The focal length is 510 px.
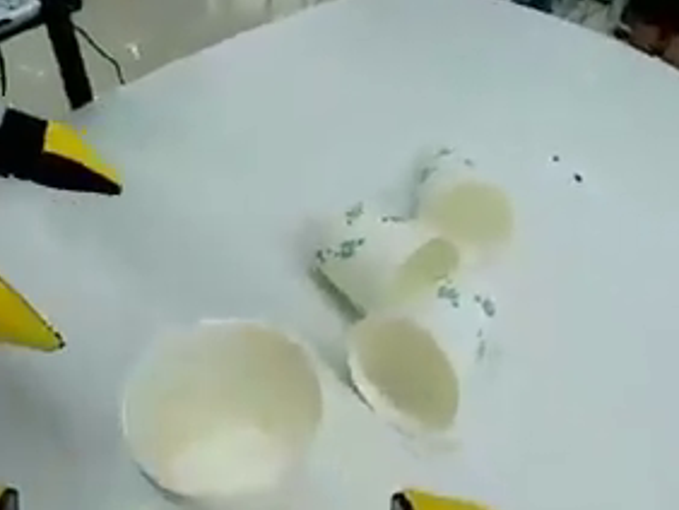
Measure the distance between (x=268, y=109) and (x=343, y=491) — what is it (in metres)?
0.407

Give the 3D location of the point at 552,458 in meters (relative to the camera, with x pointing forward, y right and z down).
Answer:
(0.266, 0.133, 0.116)

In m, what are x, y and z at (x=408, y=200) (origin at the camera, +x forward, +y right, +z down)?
(0.426, 0.059, -0.045)

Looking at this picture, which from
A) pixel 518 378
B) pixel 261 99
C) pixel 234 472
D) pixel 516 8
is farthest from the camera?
pixel 516 8

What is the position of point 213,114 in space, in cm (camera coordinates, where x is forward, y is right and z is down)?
(52.0, -13.1, -15.3)

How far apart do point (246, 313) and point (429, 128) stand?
0.990 feet

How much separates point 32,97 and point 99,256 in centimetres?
234.0

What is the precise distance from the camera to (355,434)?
0.891 ft

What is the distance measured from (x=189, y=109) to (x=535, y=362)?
429mm

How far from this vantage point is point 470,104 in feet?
1.861

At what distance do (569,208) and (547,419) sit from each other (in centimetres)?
22.4

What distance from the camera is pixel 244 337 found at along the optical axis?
19.2 cm

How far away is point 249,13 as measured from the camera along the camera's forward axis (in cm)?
293.0

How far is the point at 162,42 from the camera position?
2576mm

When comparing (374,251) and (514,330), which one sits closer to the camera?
(374,251)

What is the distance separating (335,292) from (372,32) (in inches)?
21.06

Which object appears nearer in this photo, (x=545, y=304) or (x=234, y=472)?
(x=234, y=472)

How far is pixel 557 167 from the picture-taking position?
1.595ft

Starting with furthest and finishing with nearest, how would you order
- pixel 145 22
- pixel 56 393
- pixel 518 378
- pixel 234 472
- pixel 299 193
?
pixel 145 22, pixel 299 193, pixel 518 378, pixel 56 393, pixel 234 472

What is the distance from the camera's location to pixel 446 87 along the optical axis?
23.48 inches

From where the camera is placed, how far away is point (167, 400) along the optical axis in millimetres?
174

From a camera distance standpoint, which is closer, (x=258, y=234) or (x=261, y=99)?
(x=258, y=234)

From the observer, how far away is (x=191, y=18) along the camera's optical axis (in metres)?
2.892
